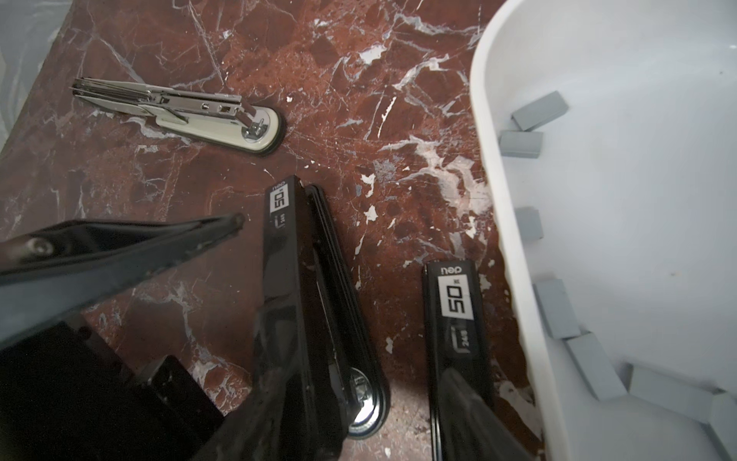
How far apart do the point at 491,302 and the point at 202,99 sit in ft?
0.870

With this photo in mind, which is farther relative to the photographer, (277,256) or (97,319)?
(97,319)

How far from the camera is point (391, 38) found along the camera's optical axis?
20.6 centimetres

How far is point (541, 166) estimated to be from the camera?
15.2 cm

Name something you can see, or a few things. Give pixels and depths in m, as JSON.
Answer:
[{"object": "white bin", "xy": [501, 223], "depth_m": 0.095}]

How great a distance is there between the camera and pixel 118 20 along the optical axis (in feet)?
1.154

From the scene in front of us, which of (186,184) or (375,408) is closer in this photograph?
(375,408)

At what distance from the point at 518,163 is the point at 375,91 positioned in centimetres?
11.4

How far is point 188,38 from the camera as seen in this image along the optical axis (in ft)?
0.959

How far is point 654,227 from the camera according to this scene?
5.13 inches

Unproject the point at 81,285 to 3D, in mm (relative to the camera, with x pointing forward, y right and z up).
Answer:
(65, -70, -12)

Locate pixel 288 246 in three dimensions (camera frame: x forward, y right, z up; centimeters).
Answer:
(14.1, -3.8, -0.7)

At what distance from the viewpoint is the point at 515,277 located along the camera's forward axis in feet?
0.295

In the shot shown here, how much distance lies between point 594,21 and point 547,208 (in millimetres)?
86

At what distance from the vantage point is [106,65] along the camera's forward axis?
341 mm

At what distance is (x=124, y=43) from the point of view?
336 mm

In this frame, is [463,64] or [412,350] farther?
[463,64]

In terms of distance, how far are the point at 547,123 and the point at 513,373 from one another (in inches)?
5.35
